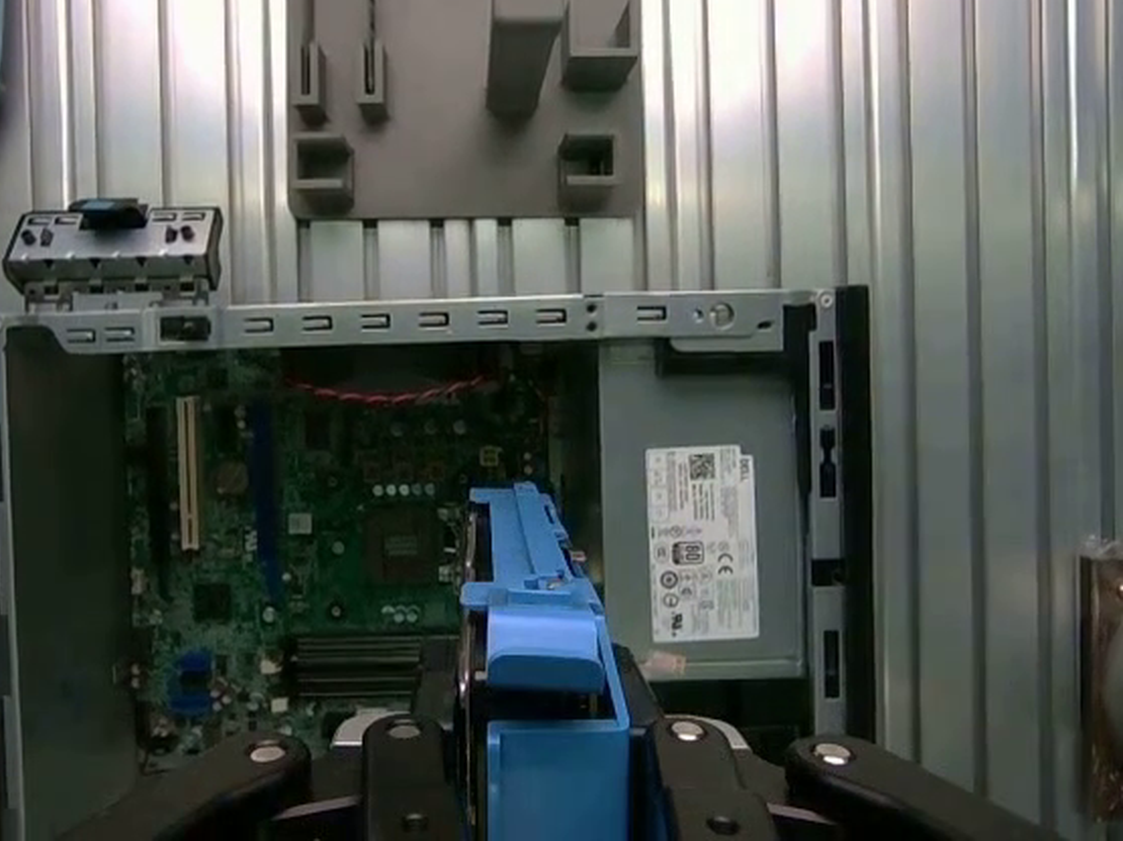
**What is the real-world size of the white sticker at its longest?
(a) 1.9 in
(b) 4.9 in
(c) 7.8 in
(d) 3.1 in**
(d) 3.1 in

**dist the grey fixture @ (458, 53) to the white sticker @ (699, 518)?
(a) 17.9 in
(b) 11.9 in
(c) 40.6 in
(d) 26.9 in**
(b) 11.9 in

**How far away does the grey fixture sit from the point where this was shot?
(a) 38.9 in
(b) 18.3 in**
(b) 18.3 in

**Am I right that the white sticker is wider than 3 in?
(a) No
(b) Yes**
(a) No

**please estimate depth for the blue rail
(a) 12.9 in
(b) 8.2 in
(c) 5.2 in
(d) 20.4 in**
(c) 5.2 in

